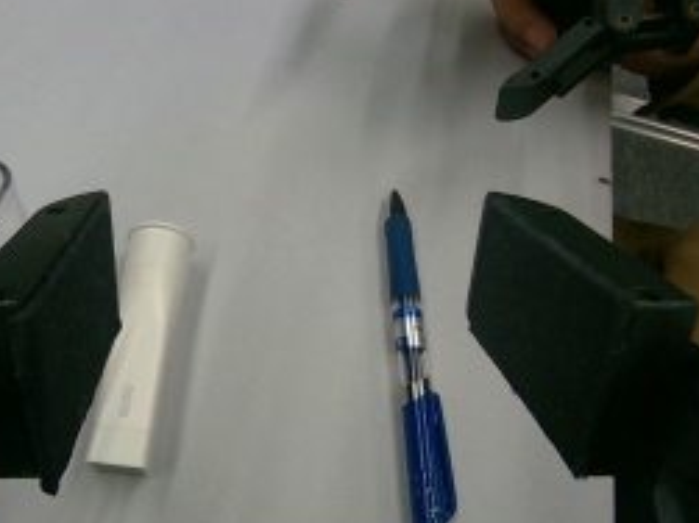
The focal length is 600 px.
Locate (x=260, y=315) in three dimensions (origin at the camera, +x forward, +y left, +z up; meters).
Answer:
(0.236, 0.036, -0.021)

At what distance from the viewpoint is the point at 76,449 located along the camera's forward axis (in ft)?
0.640

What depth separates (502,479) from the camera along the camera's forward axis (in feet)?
0.728

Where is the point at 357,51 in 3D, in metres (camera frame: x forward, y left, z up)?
(0.324, -0.003, 0.111)

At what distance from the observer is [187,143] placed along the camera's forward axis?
27.5 centimetres

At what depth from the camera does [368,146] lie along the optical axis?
0.292 m

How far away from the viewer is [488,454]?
22.6 cm

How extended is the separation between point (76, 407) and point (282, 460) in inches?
5.36

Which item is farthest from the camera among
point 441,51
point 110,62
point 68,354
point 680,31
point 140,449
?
point 441,51

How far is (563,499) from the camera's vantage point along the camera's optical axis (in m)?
0.223

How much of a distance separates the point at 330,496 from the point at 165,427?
0.202ft

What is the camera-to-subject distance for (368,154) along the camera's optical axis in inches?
11.38

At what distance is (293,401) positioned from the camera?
22.0cm

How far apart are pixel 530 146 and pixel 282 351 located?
0.165 m

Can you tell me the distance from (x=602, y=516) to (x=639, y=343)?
0.171 meters

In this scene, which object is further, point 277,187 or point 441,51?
point 441,51

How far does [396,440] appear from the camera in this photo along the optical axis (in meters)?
0.221

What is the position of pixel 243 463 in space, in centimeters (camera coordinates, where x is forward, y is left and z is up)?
(20.5, 3.7, -7.0)

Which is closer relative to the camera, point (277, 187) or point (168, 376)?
point (168, 376)

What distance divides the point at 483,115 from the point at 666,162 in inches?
45.00

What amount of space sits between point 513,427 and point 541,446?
0.037 feet

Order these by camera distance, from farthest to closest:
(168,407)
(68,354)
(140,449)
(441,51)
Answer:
(441,51)
(168,407)
(140,449)
(68,354)

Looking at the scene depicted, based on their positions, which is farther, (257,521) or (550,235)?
(257,521)
